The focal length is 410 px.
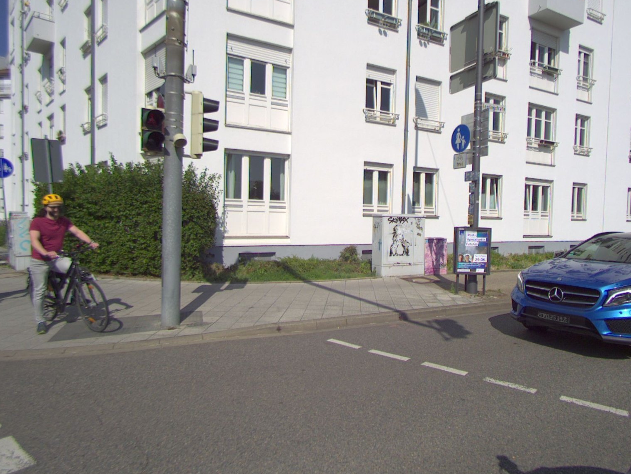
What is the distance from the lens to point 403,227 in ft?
33.5

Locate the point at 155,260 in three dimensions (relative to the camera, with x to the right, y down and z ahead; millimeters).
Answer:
(-3535, 499, 9425)

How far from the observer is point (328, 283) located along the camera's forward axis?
913 cm

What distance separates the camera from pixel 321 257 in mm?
11905

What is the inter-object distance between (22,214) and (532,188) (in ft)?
60.6

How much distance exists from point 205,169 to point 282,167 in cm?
270

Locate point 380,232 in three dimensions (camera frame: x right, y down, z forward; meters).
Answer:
(1.59, -0.11, 10.09)

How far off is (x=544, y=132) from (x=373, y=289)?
1214cm

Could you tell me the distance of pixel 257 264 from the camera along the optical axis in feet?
32.9

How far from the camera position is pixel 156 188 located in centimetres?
940

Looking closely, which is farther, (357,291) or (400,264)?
(400,264)

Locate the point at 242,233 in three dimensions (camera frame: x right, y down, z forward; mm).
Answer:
(-1927, -90, 11159)

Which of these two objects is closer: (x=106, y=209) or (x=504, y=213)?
(x=106, y=209)

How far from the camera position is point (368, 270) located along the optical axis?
1046 cm

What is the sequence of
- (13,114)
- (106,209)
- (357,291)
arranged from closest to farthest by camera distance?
(357,291) → (106,209) → (13,114)

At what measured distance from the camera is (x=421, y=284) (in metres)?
9.16

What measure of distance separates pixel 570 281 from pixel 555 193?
13454 mm

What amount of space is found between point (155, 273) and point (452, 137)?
7.17 metres

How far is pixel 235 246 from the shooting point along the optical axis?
10.8m

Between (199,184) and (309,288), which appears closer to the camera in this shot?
(309,288)

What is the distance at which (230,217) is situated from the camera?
36.0 feet

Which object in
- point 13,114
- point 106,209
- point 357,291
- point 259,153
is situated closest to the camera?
point 357,291

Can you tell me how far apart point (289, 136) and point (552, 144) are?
37.8ft
